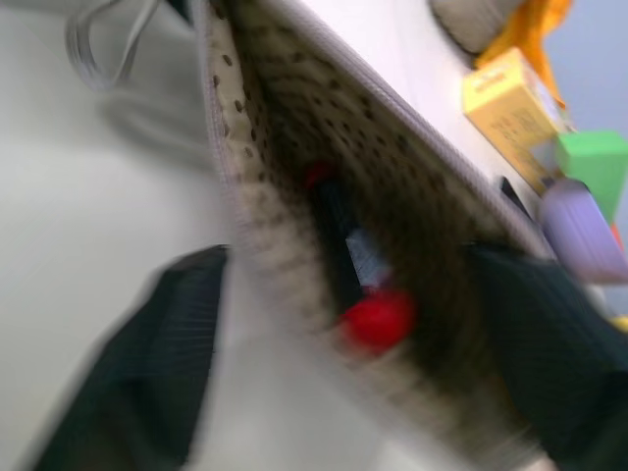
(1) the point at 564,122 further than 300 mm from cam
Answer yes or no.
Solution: Yes.
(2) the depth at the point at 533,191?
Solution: 482 mm.
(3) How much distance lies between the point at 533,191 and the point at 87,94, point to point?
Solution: 493 mm.
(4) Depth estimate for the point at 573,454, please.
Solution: 65 mm.
